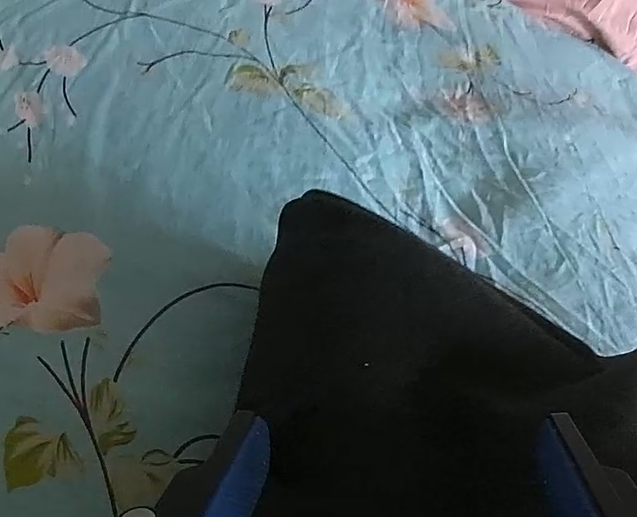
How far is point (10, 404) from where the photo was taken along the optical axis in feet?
0.49

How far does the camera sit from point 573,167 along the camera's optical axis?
1.281ft

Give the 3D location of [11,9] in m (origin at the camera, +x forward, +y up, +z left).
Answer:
(0.248, 0.157, 0.201)

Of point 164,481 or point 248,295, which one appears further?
point 248,295

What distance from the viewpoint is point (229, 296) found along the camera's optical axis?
0.21 metres

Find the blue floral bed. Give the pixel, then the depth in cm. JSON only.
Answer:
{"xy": [168, 68], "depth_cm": 27.4}

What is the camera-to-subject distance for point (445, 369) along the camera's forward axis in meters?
0.15

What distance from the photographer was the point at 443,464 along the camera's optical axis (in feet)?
0.43

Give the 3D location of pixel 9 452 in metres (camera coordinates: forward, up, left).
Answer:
(0.139, -0.062, 0.109)

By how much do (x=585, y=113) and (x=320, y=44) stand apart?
301 mm

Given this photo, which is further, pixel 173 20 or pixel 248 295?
pixel 173 20

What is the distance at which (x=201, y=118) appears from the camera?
264mm

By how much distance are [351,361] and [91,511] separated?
0.10m

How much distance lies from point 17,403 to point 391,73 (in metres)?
0.34

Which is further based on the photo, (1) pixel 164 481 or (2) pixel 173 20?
(2) pixel 173 20

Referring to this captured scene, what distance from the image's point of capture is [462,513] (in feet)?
0.40

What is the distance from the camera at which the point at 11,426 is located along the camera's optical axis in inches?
5.70

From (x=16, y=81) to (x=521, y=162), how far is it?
352 millimetres
